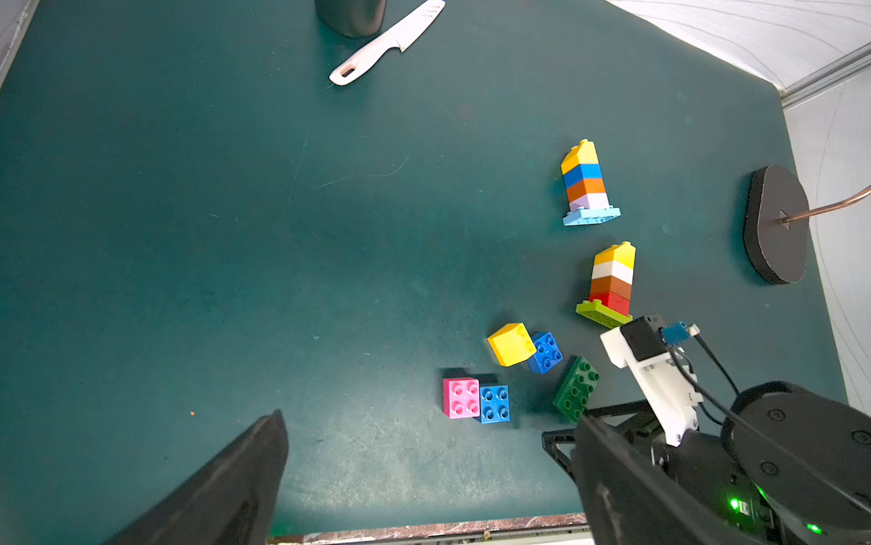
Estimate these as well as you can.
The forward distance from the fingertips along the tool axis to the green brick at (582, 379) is 18.8 cm.
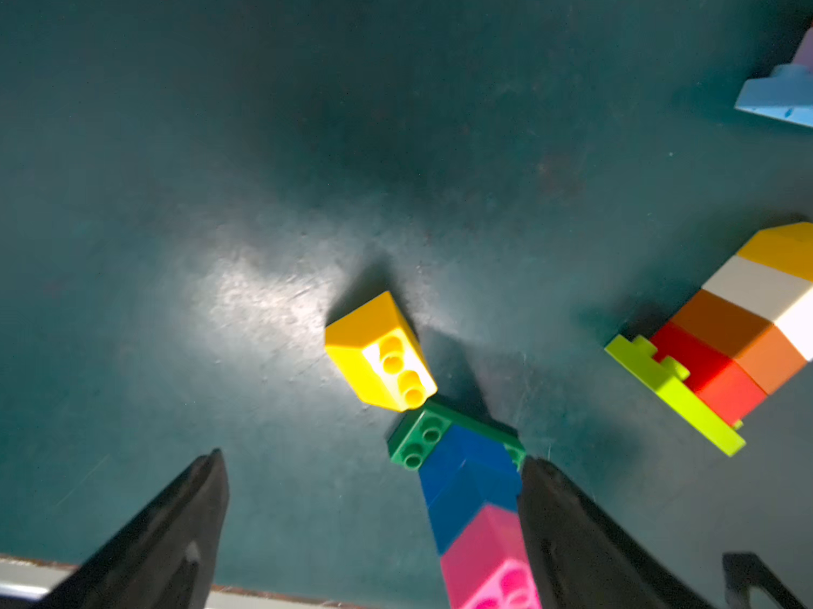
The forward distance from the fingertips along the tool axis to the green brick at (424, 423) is 5.5 cm.
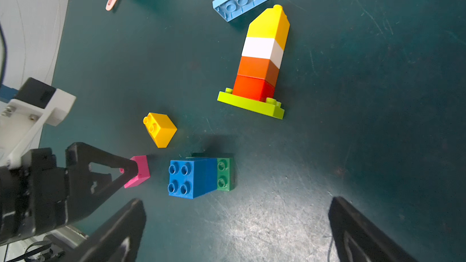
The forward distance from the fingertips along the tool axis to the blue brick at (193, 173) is 7.3 cm.
